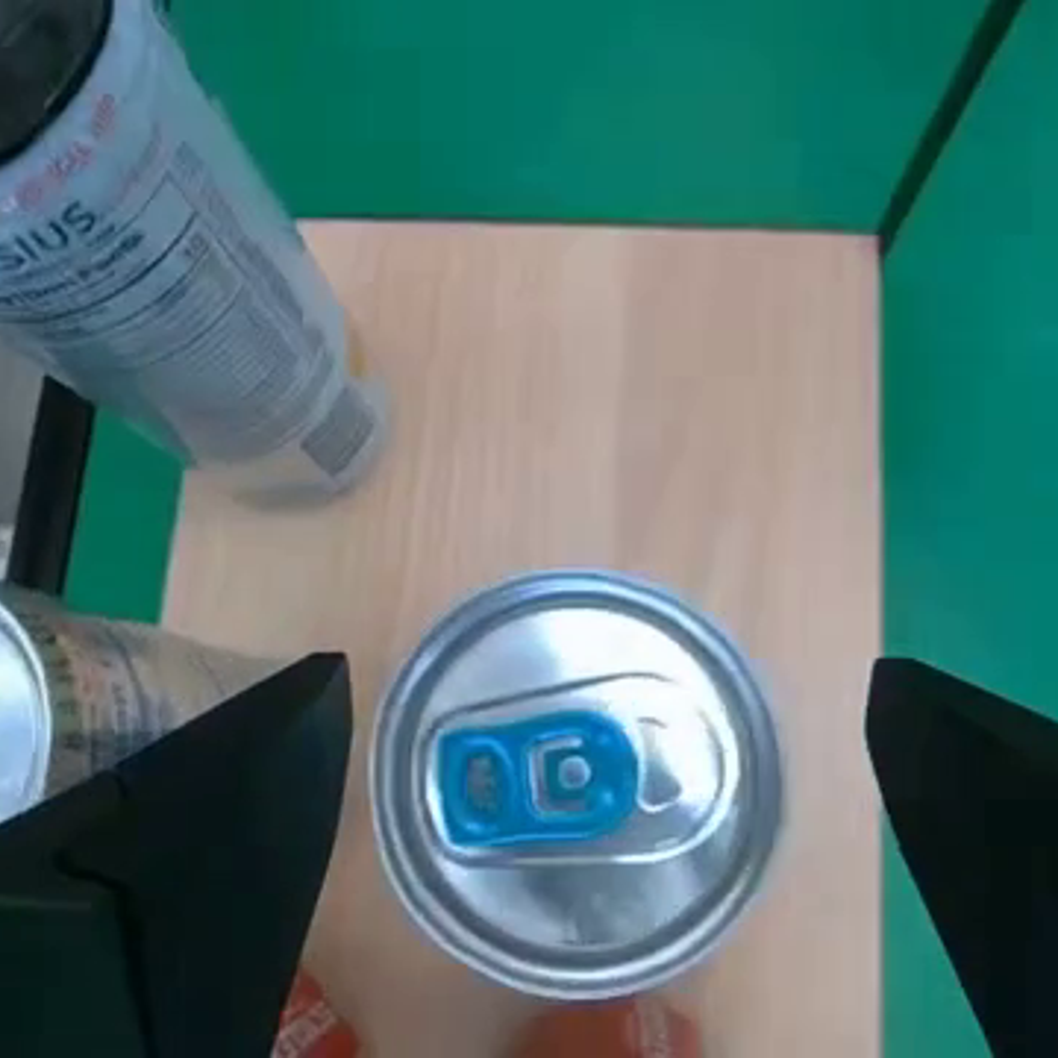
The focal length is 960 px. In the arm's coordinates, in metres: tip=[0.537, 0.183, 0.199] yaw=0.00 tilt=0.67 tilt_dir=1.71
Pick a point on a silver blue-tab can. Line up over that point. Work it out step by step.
Silver blue-tab can: pixel (574, 780)
Where the gripper would land: (613, 707)
Offset right in the picture ≈ -0.005 m
Offset up in the picture ≈ -0.009 m
Picture right, in the arm's axes = (cos(yaw), sin(yaw)) = (cos(0.00), sin(0.00)) = (1.000, 0.000)
Picture up, in the arm's axes = (-sin(yaw), cos(yaw)) = (0.000, 1.000)
Move = offset right × picture right + offset up × picture up = -0.005 × (1.000, 0.000) + (-0.009) × (0.000, 1.000) = (-0.005, -0.009) m
New position = tip + move = (0.537, 0.183) + (-0.005, -0.009) = (0.532, 0.174) m
Length of the move = √((-0.005)² + (-0.009)²) = 0.010 m
Lined up before the move (within 0.02 m)? 0.010 < 0.02, so yes
